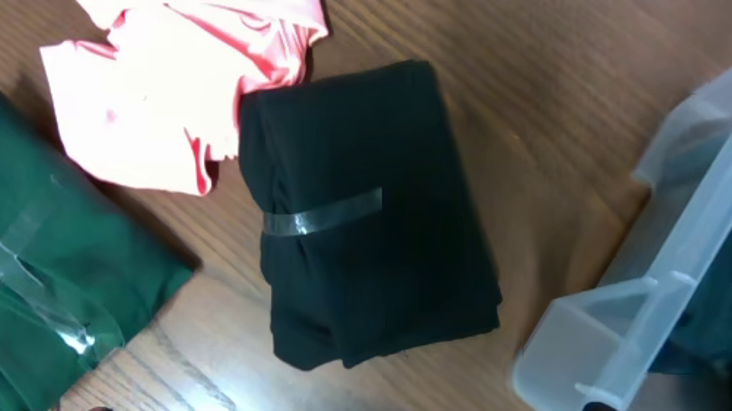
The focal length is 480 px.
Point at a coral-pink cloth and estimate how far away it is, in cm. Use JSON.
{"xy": [146, 92], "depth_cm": 29.6}
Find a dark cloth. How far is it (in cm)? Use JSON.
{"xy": [382, 282], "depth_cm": 26.9}
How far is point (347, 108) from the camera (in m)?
0.279
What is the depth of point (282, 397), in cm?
30.8
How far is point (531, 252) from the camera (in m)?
0.320
